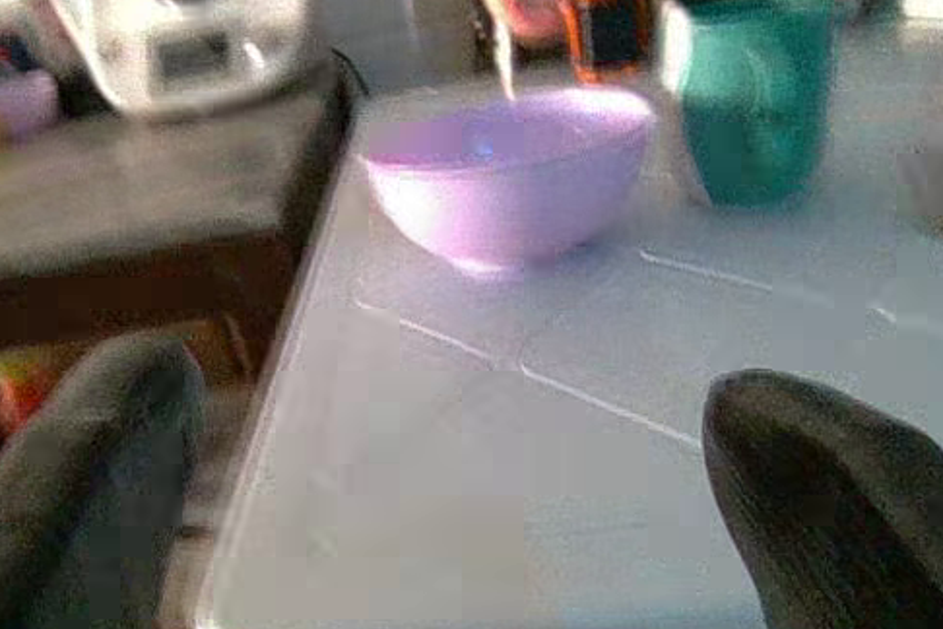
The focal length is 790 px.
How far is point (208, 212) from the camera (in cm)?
58.0
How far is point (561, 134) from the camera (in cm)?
42.4
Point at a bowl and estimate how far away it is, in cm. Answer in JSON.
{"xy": [505, 177], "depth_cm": 32.1}
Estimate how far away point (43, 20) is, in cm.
109.1
